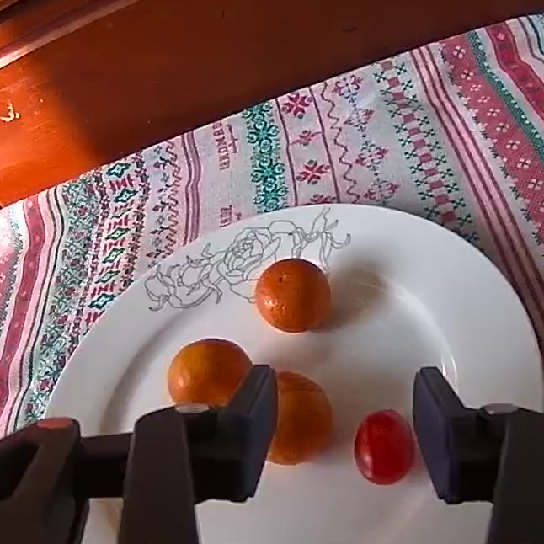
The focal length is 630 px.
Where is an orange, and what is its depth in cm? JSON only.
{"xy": [290, 289], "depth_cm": 24.2}
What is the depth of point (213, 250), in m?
0.30
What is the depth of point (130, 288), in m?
0.29
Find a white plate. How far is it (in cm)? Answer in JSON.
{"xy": [417, 300], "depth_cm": 24.4}
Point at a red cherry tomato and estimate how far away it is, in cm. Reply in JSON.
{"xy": [384, 440], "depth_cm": 19.2}
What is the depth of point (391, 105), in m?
0.35
